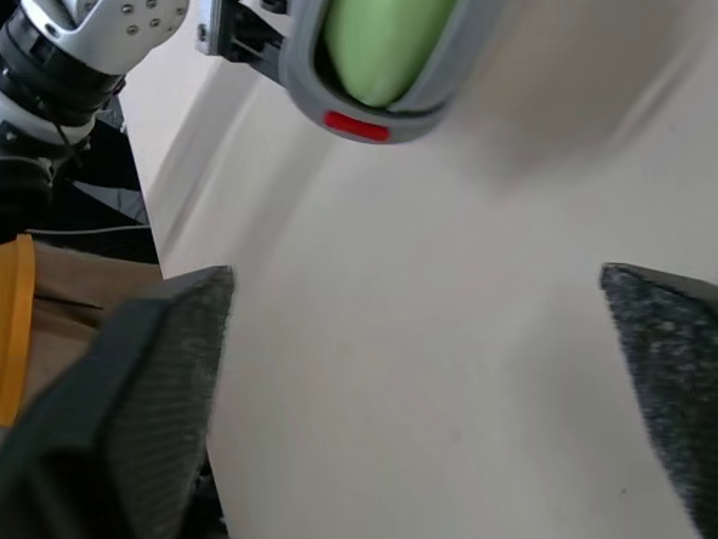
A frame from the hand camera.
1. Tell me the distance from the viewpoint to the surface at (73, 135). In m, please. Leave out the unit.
0.302
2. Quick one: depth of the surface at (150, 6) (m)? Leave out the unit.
0.262
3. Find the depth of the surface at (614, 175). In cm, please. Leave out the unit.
14.2
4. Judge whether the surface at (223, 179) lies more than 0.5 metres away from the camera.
no
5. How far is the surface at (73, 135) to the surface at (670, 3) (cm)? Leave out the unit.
28.6
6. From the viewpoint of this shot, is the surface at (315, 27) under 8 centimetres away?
no
